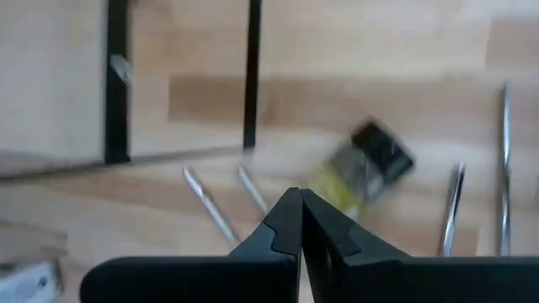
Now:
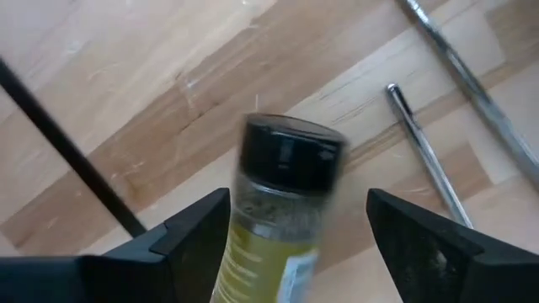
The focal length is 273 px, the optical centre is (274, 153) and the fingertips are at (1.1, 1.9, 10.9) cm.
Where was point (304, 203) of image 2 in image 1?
[375, 172]
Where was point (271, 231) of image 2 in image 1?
[349, 176]
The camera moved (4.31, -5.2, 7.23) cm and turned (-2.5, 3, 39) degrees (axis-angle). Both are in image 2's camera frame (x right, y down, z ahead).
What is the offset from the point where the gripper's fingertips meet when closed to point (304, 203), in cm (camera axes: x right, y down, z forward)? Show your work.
Same point in image 1: (375, 172)
Lens distortion: small
Without the rotation = (375, 172) rotated by (2.5, -3, -39) degrees = (346, 99)
Shift in y = 99 − 203 = -104 px
Pixels from centre = 99 − 153 = -54 px
Depth = (focal length × move down − pixels from centre × move ahead) ÷ shift = (273 × (-5.2) − (-54) × 7.23) ÷ (-104) = (-1419.6 − (-390.42)) ÷ (-104) = -1029.18 ÷ (-104) = 9.9 cm
Right of the camera = (x − centre x) × depth ÷ focal length = (304 − 274) × 9.9 ÷ 273 = 1.1 cm
Down from the camera = (y − centre y) × depth ÷ focal length = (203 − 153) × 9.9 ÷ 273 = 1.8 cm
Offset = (right, down, depth) − fingertips = (1.1, 1.8, 9.9) − (1.1, 1.9, 10.9) = (0.0, -0.1, -1.0) cm
Between the fingers? yes
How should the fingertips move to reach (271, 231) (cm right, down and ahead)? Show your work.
Same point in image 1: (349, 176)
Lens distortion: small
Without the rotation = (349, 176) rotated by (2.5, -3, -39) degrees = (329, 118)
Shift in y = 118 − 231 = -113 px
Pixels from centre = 118 − 153 = -35 px
Depth = (focal length × move down − pixels from centre × move ahead) ÷ shift = (273 × (-5.2) − (-35) × 7.23) ÷ (-113) = (-1419.6 − (-253.05)) ÷ (-113) = -1166.55 ÷ (-113) = 10.3 cm
Right of the camera = (x − centre x) × depth ÷ focal length = (271 − 274) × 10.3 ÷ 273 = -0.1 cm
Down from the camera = (y − centre y) × depth ÷ focal length = (231 − 153) × 10.3 ÷ 273 = 2.9 cm
Offset = (right, down, depth) − fingertips = (-0.1, 2.9, 10.3) − (1.1, 1.9, 10.9) = (-1.2, 1.0, -0.6) cm
Between the fingers? yes
